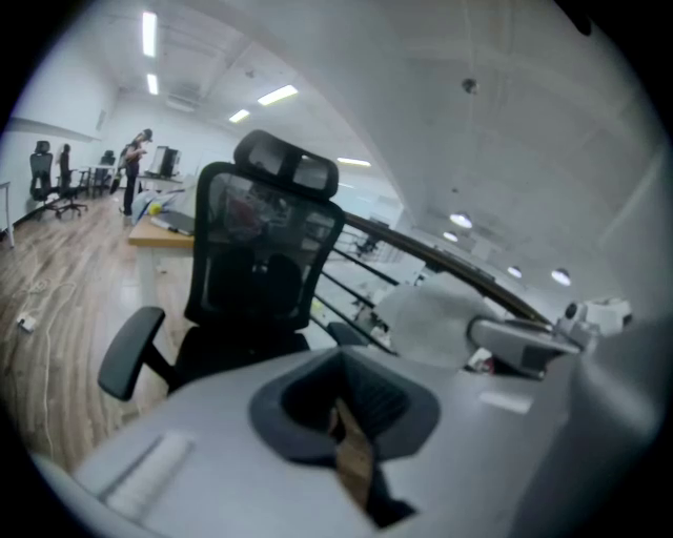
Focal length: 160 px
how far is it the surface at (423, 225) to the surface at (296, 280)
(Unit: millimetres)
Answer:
5986 millimetres.
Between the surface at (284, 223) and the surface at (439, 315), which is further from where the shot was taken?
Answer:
The surface at (284, 223).
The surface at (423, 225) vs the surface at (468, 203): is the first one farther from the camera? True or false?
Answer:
True.
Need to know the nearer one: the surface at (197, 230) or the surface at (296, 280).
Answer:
The surface at (197, 230).
